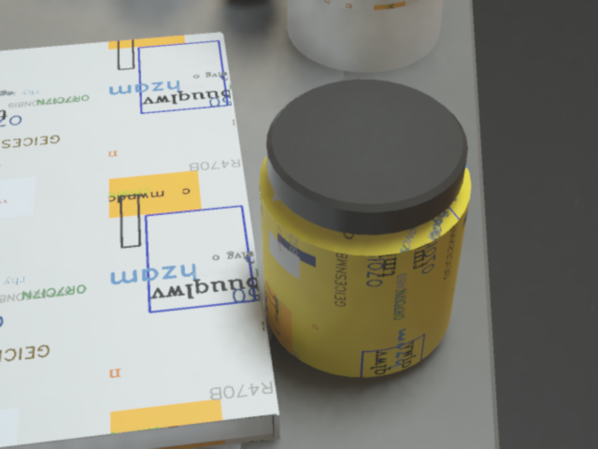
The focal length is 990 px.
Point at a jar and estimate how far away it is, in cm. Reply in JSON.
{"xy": [363, 224], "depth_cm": 33.6}
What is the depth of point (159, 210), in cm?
44.3
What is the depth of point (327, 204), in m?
0.33
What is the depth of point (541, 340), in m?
1.30
